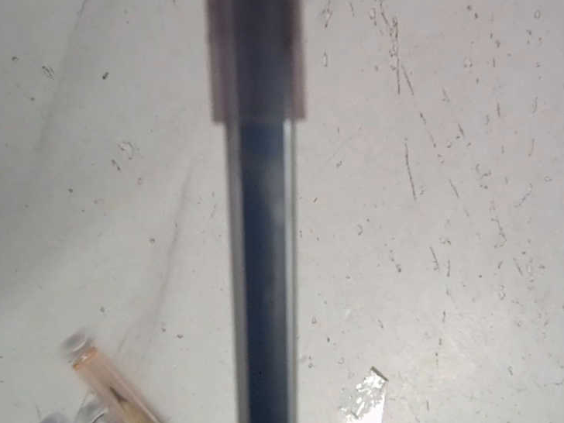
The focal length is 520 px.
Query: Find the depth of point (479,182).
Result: 210 mm
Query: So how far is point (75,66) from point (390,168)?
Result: 116 mm
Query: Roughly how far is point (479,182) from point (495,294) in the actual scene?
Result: 43 mm
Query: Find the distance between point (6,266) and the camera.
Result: 173 mm
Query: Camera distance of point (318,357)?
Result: 196 mm
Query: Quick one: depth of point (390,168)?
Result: 202 mm
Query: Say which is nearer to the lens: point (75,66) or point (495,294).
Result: Point (75,66)
